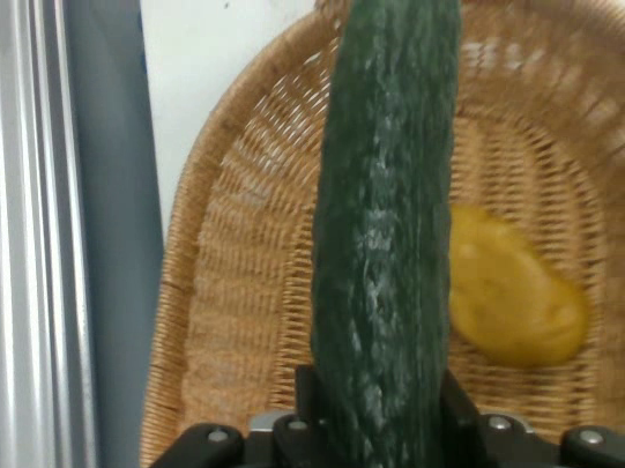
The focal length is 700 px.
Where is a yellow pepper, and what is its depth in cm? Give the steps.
Location: (515, 309)
Opposite edges: (463, 335), (538, 254)
Size in the image = √((538 − 463)² + (335 − 254)²) = 110 px
Real size ≈ 5.0 cm
Depth = focal length × real size / size in the image = 700 × 5.0 / 110 = 31.8 cm
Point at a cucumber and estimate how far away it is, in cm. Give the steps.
Location: (382, 214)
Opposite edges: (313, 250), (447, 255)
Size in the image = √((447 − 313)² + (255 − 250)²) = 134 px
Real size ≈ 3.0 cm
Depth = focal length × real size / size in the image = 700 × 3.0 / 134 = 15.7 cm
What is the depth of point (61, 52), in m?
0.72
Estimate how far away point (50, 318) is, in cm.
63.3
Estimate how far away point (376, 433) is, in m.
0.14
